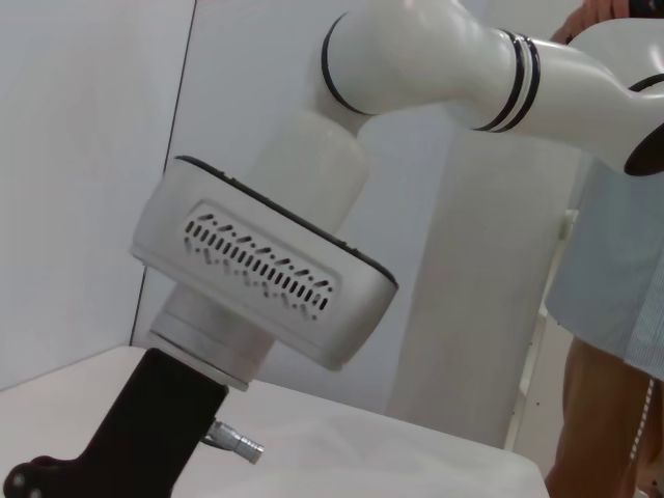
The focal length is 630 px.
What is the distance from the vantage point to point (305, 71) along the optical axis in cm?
87.1

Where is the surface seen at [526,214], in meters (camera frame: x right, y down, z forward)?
(0.568, -0.109, 1.789)

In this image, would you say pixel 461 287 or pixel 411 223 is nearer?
pixel 411 223

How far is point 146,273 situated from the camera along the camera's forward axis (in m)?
0.899

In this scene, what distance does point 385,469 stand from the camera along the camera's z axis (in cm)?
66.3

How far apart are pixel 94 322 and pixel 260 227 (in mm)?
593

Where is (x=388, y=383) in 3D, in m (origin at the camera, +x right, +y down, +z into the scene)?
(0.091, 0.188, 0.908)

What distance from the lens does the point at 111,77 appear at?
0.715 metres

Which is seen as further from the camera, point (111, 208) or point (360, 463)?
point (111, 208)

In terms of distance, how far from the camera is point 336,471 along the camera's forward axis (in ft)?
2.080

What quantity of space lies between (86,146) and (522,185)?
1357 mm

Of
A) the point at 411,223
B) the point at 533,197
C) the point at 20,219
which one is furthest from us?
the point at 533,197

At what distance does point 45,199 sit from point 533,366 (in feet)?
5.007

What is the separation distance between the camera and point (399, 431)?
78.0 centimetres

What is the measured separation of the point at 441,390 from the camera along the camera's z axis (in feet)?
6.025

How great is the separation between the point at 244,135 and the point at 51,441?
0.471m

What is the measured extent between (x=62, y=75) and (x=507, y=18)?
4.709 ft

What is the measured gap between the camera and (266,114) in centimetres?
87.6

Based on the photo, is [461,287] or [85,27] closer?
[85,27]

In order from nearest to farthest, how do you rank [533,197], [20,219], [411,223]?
1. [20,219]
2. [411,223]
3. [533,197]

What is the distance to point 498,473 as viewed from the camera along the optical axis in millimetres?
714

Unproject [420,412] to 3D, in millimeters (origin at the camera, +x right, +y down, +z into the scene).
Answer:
(277, 463, 1835)

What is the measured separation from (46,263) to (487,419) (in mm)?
1478
